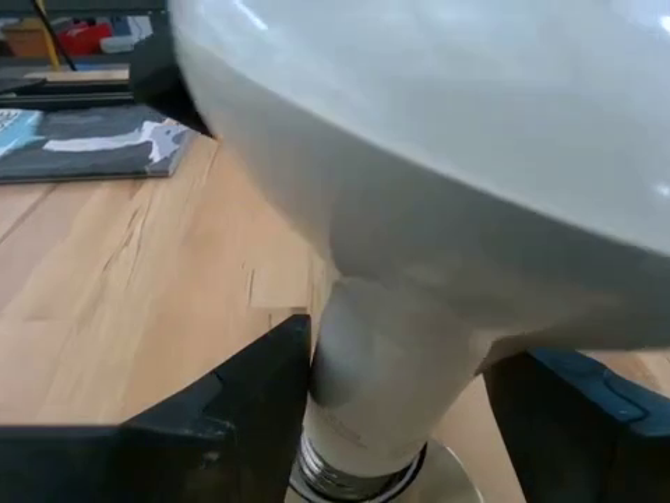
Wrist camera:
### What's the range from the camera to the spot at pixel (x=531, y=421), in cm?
7.9 cm.

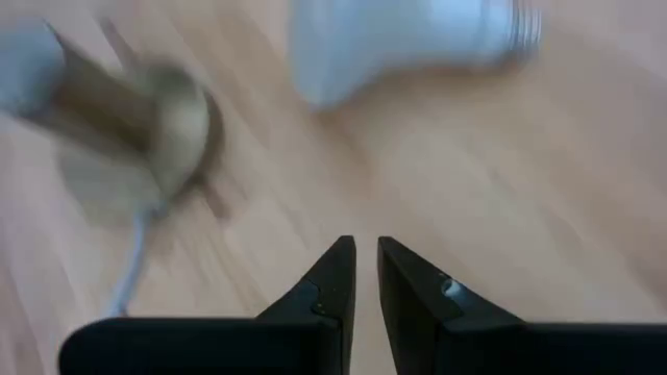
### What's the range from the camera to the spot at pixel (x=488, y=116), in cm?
17.6 cm.

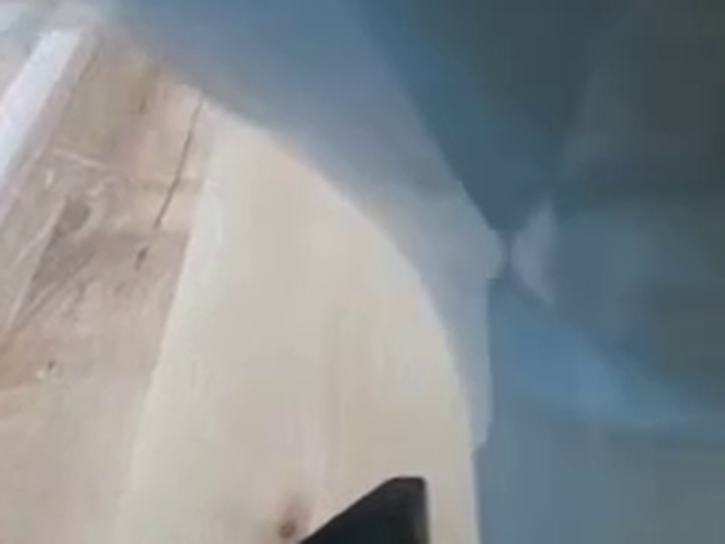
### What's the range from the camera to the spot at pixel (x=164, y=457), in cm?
23.8 cm.

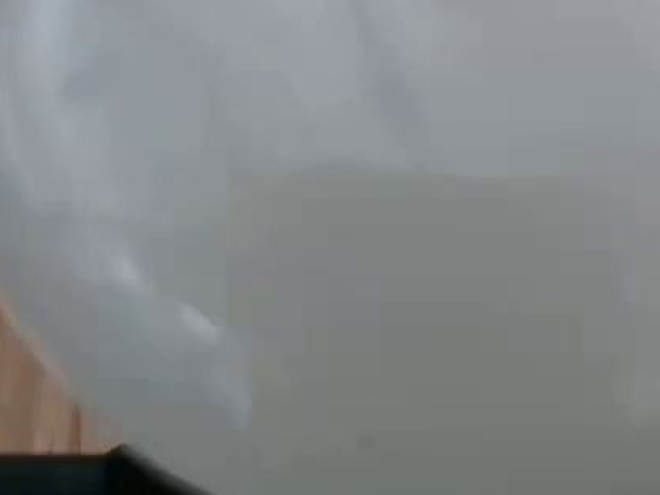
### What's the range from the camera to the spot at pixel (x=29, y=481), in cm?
3.5 cm.

